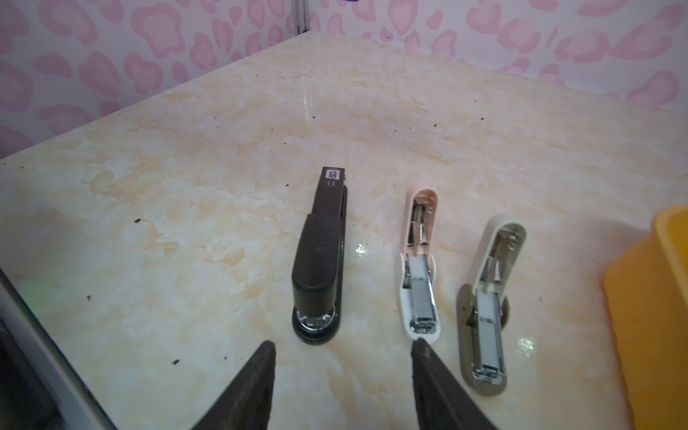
gripper lateral delta to the pink stapler at column 418, row 261:
2.6 in right.
gripper lateral delta to the grey stapler at column 487, row 316:
4.2 in right.
end effector lateral offset to the black stapler at column 320, row 256:
0.5 in left.
fingertips to the pink stapler at column 418, row 261 along approach axis:
3.9 in.
gripper advance to level with the black stapler at column 320, row 256:
2.5 in.
